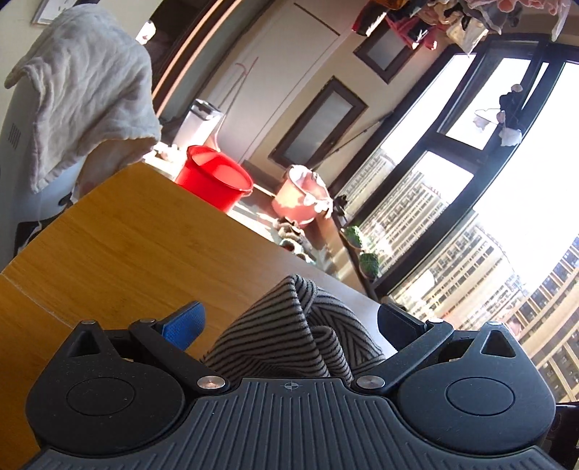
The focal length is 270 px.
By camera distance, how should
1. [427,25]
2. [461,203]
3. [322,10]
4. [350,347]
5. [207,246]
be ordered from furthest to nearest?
[322,10], [427,25], [461,203], [207,246], [350,347]

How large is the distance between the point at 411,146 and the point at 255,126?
1.310m

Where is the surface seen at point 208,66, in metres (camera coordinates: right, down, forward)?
(-0.663, -1.408, 1.819)

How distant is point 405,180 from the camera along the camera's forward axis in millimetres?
1802

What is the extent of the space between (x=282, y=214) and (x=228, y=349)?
191.0 cm

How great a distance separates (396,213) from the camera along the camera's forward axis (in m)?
1.741

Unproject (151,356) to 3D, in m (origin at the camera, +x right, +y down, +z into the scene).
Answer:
(-0.043, 0.036, 0.070)

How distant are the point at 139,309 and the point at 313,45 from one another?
2.432 metres

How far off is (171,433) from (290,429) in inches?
0.99

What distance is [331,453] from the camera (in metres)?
0.038

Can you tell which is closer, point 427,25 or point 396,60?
point 427,25

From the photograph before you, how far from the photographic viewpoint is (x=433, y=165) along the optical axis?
1.630 meters

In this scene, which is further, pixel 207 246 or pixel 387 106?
pixel 387 106

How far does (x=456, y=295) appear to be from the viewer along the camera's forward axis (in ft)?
3.688

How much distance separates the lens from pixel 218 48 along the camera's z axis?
1.758m

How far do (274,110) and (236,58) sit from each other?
0.576m

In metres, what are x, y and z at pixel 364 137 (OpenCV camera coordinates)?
(0.714, -0.963, 2.392)

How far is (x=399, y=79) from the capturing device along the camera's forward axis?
210.2cm

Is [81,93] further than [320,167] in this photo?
No

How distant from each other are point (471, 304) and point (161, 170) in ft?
5.810

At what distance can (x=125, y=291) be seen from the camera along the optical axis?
0.185 m

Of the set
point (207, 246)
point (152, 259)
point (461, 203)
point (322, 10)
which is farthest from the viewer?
point (322, 10)

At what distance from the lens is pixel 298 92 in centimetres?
210.8
